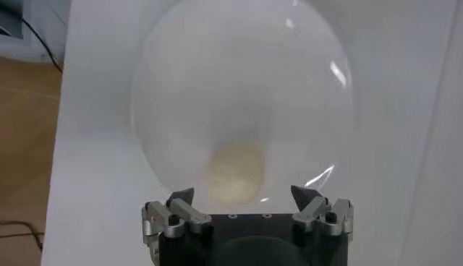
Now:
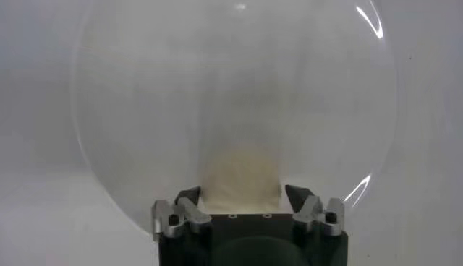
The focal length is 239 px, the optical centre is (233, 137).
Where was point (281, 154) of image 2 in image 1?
[266, 152]
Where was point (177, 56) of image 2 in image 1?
[204, 75]
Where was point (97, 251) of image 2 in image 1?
[129, 203]
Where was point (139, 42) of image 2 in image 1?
[180, 62]
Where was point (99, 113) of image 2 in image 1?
[147, 107]
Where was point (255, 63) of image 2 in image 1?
[257, 86]
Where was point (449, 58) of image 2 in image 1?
[395, 100]
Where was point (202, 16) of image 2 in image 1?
[224, 50]
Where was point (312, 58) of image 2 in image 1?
[296, 87]
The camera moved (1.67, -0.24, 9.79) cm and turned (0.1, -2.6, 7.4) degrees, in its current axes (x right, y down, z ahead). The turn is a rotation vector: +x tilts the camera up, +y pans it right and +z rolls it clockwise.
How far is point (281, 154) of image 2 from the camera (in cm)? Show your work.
In image 1: (266, 152)
Lens distortion: small
Without the rotation = (266, 152) rotated by (-0.1, 2.6, -7.4) degrees = (279, 147)
Shift in y = 147 - 154 = -7 px, too small to triangulate
Depth ≈ 24.8 cm
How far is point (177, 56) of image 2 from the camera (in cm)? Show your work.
In image 1: (204, 75)
Lens distortion: small
Without the rotation = (204, 75) rotated by (-0.1, 2.6, -7.4) degrees = (207, 79)
Shift in x = 207 - 177 = 30 px
Pixels from centre = 207 - 233 = -26 px
Depth = (focal length · move right - pixels from centre · move ahead) / shift = (239 · 1.67 - (-26) · 9.79) / 30 = (399.13 - (-254.54)) / 30 = 653.67 / 30 = 21.8 cm
